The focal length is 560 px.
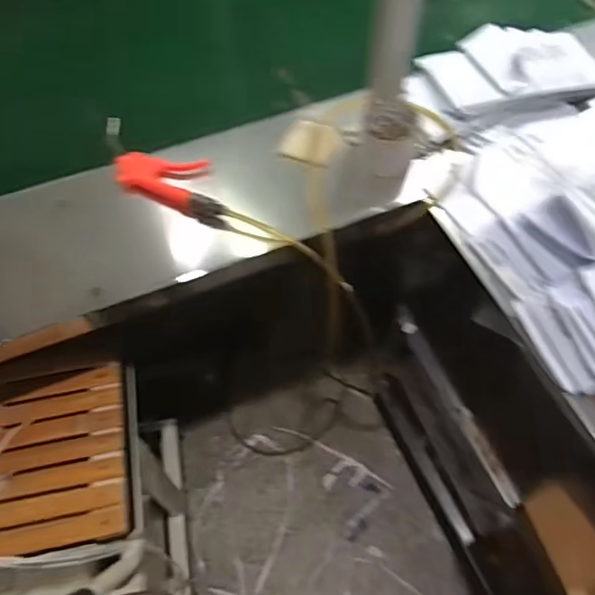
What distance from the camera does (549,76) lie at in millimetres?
847

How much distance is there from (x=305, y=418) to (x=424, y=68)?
0.835 meters

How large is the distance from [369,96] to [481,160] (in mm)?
185

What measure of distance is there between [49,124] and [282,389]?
0.767 metres

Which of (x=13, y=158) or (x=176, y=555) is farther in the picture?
(x=176, y=555)

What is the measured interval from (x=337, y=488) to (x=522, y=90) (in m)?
0.897

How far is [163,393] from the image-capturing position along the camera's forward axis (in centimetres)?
131.1

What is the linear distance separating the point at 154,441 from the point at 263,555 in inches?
13.51

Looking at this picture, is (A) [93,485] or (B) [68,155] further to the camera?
(B) [68,155]

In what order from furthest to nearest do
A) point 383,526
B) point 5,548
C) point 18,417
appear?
point 383,526, point 18,417, point 5,548

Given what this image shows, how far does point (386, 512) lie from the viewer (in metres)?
1.265

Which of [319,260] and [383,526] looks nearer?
[319,260]

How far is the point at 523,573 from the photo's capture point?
3.452ft

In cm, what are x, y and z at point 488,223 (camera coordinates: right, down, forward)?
(25.8, -10.1, 75.7)

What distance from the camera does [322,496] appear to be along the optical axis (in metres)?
1.266

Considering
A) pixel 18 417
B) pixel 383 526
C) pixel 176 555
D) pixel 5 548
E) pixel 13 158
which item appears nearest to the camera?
pixel 5 548

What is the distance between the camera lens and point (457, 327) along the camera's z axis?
1023 millimetres

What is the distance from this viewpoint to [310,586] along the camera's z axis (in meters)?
1.175

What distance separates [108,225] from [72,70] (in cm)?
39.7

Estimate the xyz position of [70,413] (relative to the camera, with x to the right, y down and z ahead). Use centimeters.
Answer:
(-32.4, 16.5, 79.9)

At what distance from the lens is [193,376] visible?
1.337 metres

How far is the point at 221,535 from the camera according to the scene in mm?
1221

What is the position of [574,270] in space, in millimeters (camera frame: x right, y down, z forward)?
(335, -33, 676)
